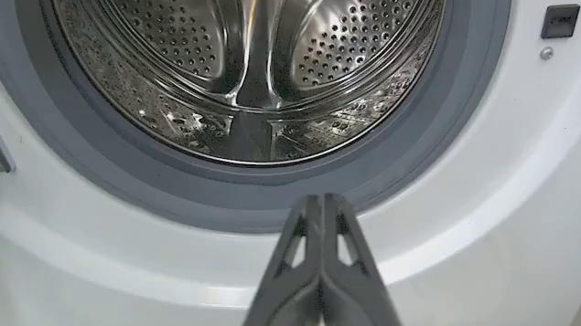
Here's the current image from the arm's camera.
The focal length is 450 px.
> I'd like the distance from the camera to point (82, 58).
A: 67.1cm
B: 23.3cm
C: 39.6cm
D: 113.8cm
C
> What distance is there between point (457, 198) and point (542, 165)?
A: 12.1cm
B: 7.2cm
B
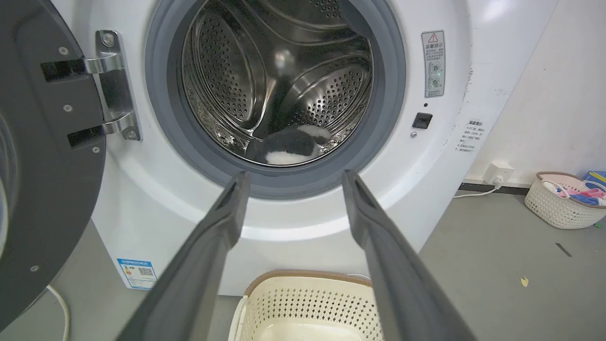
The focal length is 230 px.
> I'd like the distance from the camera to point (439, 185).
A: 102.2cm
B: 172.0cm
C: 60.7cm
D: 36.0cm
D
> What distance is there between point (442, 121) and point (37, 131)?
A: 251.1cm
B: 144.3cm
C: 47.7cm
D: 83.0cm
C
